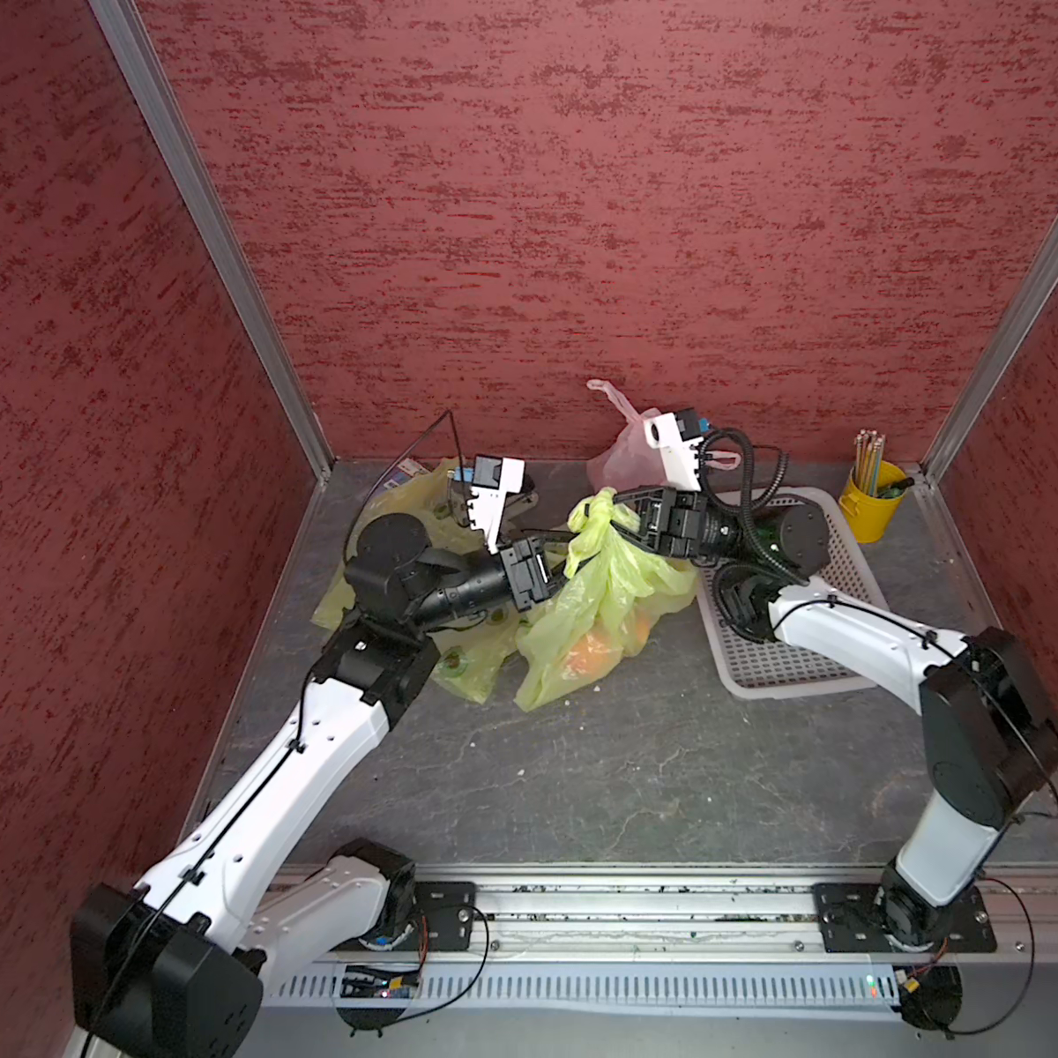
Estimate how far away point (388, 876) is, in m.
0.65
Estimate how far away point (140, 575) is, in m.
0.78
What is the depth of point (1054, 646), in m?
0.95
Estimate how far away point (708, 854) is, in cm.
80.3
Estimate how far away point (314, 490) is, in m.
1.25
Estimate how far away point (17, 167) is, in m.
0.61
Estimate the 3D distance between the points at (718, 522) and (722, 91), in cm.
53.9
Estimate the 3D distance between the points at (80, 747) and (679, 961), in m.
0.70
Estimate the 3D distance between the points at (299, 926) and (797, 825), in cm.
58.9
